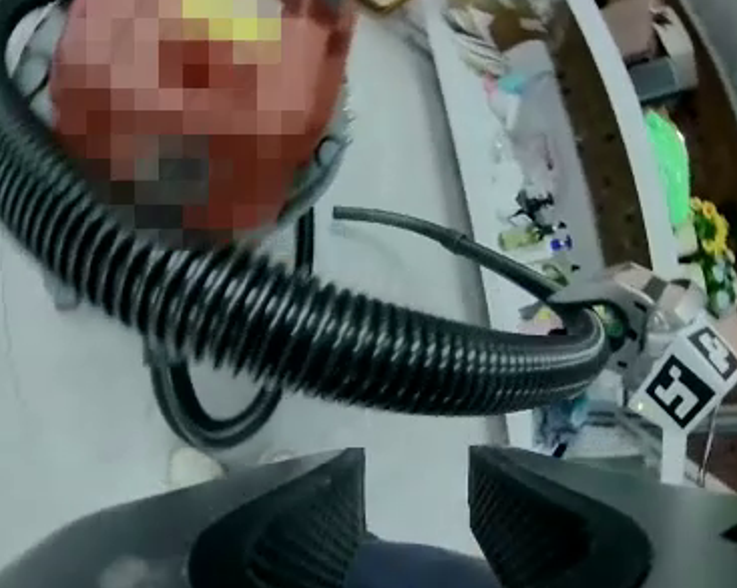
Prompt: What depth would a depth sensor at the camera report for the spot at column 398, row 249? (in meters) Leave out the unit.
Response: 0.799

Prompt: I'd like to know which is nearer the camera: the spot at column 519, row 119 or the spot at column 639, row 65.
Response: spot at column 639, row 65

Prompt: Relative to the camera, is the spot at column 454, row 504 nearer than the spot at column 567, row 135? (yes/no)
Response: yes

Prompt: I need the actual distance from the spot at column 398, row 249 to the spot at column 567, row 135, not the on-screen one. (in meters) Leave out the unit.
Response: 0.970

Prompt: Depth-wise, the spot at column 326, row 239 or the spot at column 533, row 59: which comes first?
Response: spot at column 326, row 239

